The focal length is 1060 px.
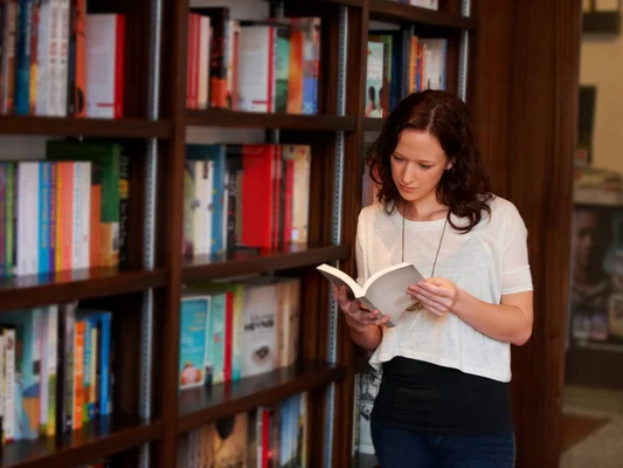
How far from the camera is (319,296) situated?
10.3 ft

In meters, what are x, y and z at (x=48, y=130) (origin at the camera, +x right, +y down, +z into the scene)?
(-0.52, -0.21, 2.12)

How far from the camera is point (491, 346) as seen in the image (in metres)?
2.51

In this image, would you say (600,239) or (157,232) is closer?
(157,232)

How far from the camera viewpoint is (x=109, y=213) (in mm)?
2440

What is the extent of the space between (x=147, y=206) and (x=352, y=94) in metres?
0.88

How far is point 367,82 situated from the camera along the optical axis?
322cm

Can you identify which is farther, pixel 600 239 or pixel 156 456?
pixel 600 239

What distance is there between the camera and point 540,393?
12.7 ft

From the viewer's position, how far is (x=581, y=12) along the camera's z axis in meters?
3.74

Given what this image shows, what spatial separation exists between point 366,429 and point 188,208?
114 cm

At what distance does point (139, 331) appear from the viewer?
8.18 feet

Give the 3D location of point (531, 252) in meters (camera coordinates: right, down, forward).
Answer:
(0.80, 0.07, 3.85)

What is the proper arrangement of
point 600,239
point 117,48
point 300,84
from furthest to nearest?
point 600,239 → point 300,84 → point 117,48

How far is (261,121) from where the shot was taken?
2717 mm

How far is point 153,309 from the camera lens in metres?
2.49

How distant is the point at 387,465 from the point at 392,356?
255mm

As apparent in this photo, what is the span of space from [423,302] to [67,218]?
815mm

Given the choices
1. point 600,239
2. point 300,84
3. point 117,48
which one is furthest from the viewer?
point 600,239

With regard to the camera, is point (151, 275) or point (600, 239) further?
point (600, 239)

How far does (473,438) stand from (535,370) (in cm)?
150

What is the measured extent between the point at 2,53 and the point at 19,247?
0.40 metres

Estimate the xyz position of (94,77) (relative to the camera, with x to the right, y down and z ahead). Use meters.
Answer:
(-0.49, -0.35, 2.41)
